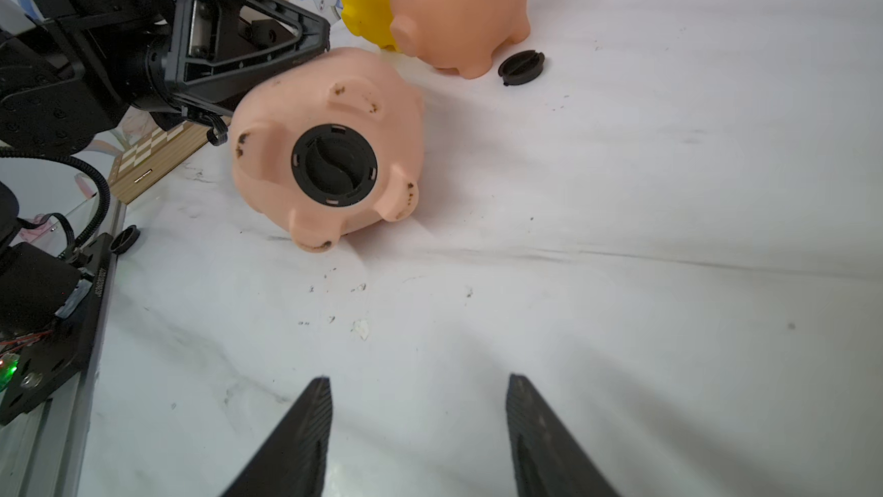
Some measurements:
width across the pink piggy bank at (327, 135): 10.2 centimetres
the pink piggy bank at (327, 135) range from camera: 16.7 centimetres
